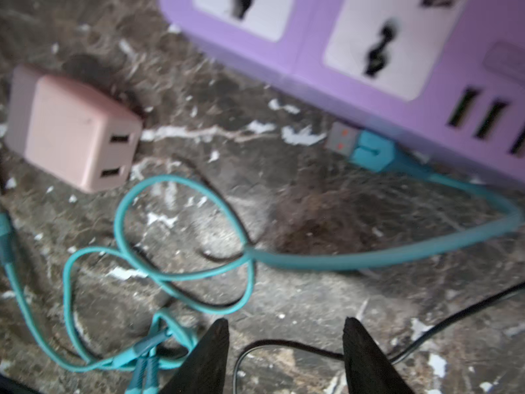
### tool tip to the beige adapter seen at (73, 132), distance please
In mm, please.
125 mm

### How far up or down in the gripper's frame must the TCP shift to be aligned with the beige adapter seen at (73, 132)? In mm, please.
up by 70 mm

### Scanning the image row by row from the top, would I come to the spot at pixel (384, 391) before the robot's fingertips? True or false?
false

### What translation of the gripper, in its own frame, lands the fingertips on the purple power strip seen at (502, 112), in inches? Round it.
right by 3 in / up by 3 in / forward by 1 in

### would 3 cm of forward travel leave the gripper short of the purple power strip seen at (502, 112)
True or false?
false

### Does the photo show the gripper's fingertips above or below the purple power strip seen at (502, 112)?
below

